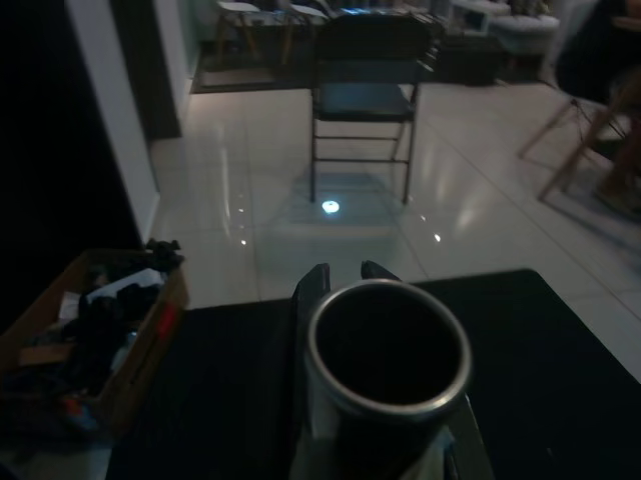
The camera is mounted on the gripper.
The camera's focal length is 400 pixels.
camera to the surface at (37, 305) distance pls
I need it in cm. Digits only.
89.7
Which object lies further away from the lens, the surface at (591, 128) or the surface at (373, 406)?
surface at (591, 128)
31 centimeters — is the surface at (90, 408) closer than that to the camera?
no
Please estimate how far the surface at (83, 301) lies from the surface at (107, 414). I need it in cm. Digits only.
26.5
Estimate the distance that separates the surface at (90, 408) and the surface at (609, 319). I need it in cm. Digits only.
121.8
From this vantage point, how far off is the surface at (107, 414)? I need it in cm. Digits only.
75.6
Quick check: how far is the surface at (37, 305) from the surface at (591, 128)? I need it in cm. Digits only.
165.5
Compare the surface at (83, 301) with the surface at (609, 319): which one is closer to the camera?
surface at (83, 301)
